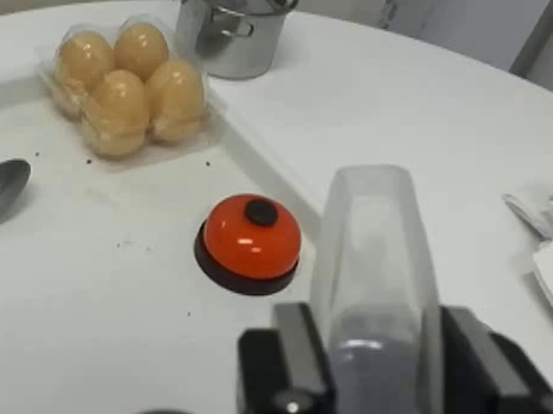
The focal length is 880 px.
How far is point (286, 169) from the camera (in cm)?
63.7
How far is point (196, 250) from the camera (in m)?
0.586
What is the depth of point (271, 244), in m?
0.555
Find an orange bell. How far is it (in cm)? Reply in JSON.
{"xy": [251, 235], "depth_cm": 55.4}
